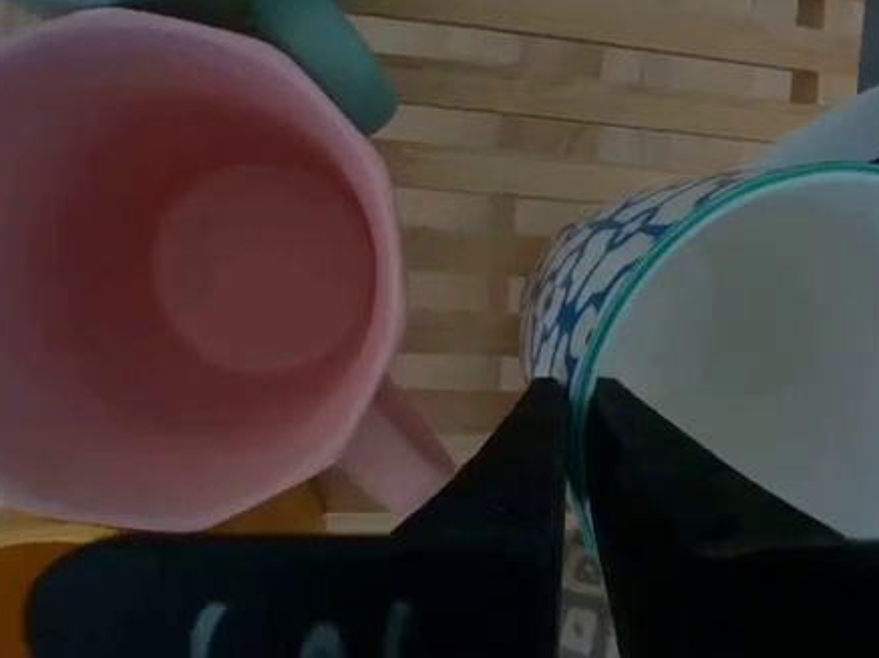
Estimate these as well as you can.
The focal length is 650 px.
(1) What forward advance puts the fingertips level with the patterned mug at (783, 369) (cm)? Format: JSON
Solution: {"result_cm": 3.7}
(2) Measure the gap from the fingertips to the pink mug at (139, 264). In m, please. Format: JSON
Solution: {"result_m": 0.147}
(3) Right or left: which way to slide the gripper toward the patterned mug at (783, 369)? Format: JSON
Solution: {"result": "right"}
